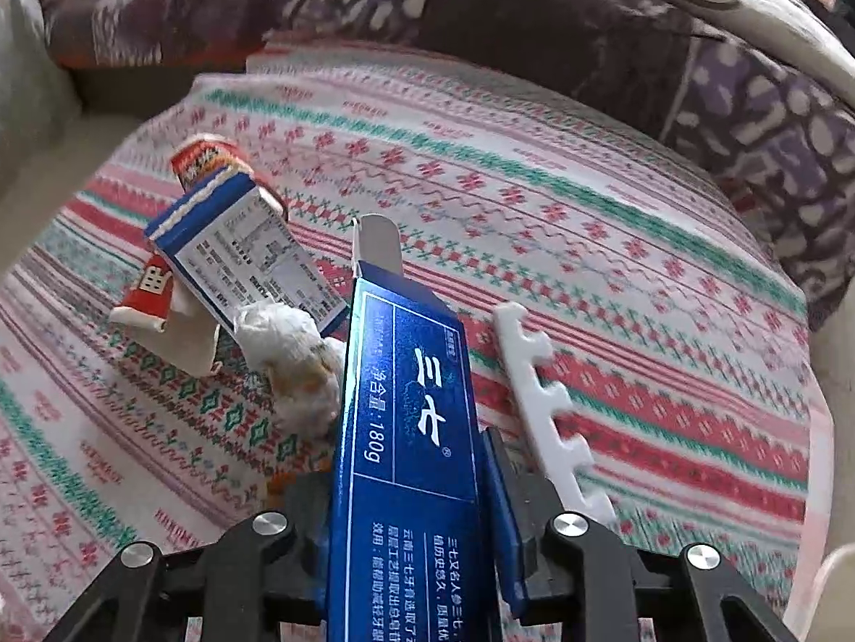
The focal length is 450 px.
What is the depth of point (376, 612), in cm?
7.0
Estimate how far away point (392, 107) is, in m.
0.318
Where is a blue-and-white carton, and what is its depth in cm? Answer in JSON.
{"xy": [239, 253], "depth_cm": 19.9}
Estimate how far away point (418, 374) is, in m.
0.116
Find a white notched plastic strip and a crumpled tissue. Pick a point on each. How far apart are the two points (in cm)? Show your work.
White notched plastic strip: at (544, 413), depth ≈ 19.6 cm
Crumpled tissue: at (297, 359), depth ≈ 18.3 cm
Offset across the image ≈ 11.1 cm
Depth offset = 19.6 - 18.3 = 1.3 cm
Straight-line distance = √(offset across the image² + depth offset²) = √(11.1² + 1.3²) = 11.2 cm
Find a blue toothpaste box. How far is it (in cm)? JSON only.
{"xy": [410, 474], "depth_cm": 9.5}
